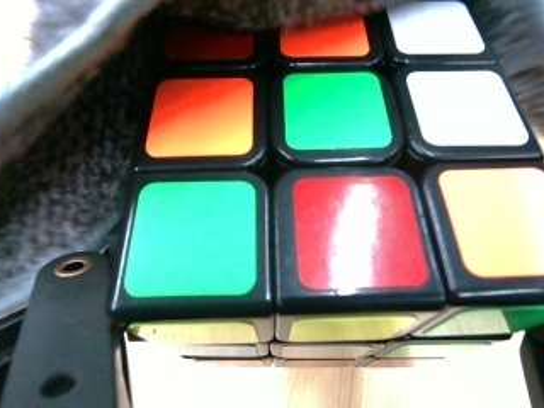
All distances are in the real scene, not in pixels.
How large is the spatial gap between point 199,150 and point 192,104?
1.2 cm

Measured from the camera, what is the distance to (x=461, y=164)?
0.070 m

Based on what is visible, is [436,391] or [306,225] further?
[436,391]

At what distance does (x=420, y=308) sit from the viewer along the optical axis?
6.3cm

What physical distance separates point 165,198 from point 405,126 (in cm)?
5.1

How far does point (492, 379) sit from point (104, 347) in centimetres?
15.1

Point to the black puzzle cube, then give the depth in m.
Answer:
(345,204), 0.069 m

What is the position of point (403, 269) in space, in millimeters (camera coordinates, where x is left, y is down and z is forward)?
(-23, 11, 64)

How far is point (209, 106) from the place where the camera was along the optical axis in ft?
0.259

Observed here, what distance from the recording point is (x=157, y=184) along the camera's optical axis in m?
0.072

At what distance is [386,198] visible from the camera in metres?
0.069

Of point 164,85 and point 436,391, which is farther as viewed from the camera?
point 436,391

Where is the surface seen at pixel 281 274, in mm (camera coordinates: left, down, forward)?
(-2, 12, 64)

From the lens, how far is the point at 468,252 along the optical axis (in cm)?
6.3

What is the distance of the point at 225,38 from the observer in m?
0.086

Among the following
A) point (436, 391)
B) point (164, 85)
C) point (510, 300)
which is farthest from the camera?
point (436, 391)

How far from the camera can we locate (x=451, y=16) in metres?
0.086

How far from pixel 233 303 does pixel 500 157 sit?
58 millimetres
